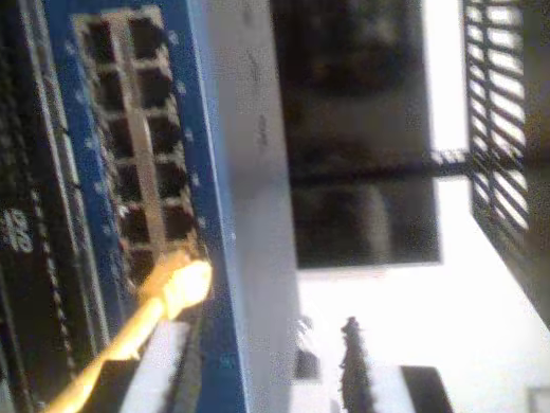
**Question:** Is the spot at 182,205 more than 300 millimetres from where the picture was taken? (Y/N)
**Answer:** N.

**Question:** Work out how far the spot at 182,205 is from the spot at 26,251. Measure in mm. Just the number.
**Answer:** 48

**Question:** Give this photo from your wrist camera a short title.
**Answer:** Yellow cable at a network switch

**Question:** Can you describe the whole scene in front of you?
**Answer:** A blue-fronted device with two columns of ports runs down the left side of the view, with a yellow cable reaching its lower ports and black equipment further left. The tips of a gripper show at the bottom edge. To the right are a large dark panel, a bright white area and a dark slatted structure, all rather blurry.

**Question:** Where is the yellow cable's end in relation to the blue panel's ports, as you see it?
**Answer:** It is at the bottom end of the double column of ports on the blue panel.

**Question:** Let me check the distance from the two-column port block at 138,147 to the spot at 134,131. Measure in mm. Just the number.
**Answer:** 5

